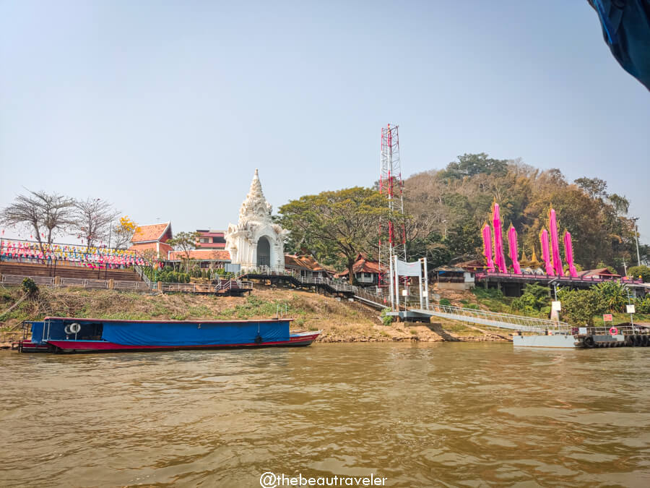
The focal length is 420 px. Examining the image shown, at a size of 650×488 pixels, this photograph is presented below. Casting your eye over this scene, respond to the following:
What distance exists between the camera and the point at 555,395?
1025cm

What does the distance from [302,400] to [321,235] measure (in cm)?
3386

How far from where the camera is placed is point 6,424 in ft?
24.1

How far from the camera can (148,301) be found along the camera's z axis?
2788 cm

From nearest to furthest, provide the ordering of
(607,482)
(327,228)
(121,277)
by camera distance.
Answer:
1. (607,482)
2. (121,277)
3. (327,228)

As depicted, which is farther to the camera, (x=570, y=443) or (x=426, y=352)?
(x=426, y=352)

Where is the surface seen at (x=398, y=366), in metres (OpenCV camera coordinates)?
(2.72, 4.56, 15.58)

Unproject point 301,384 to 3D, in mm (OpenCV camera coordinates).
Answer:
(-643, 3859, 11492)

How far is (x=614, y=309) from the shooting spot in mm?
41781

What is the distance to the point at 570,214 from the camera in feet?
214

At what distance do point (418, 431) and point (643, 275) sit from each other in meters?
62.8

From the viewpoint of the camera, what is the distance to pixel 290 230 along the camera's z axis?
142 feet

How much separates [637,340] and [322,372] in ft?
89.2

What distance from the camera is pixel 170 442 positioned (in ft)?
20.8

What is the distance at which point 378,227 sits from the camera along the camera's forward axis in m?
43.2

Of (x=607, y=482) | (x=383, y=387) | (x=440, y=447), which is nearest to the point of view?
(x=607, y=482)

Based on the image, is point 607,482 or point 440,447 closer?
point 607,482

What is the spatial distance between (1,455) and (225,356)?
13.6 metres

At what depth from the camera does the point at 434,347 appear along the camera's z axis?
997 inches

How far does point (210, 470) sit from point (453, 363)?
44.3 feet

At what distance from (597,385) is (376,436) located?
8449 mm

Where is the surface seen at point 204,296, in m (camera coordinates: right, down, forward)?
(-8.93, 3.91, 31.14)

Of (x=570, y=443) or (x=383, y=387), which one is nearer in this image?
(x=570, y=443)
